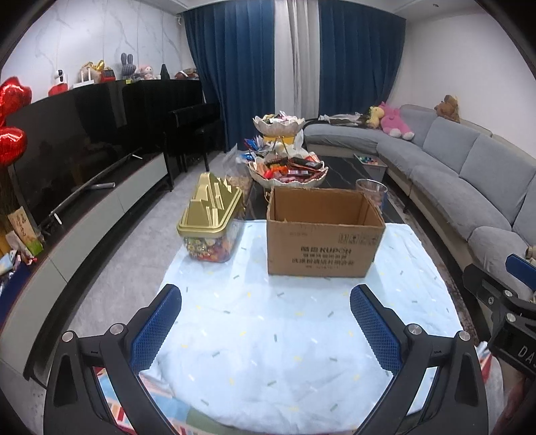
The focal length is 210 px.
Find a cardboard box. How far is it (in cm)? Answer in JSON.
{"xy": [319, 231], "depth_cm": 36.9}
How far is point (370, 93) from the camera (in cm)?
208.5
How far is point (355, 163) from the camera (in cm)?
107.9
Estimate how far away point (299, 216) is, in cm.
52.4
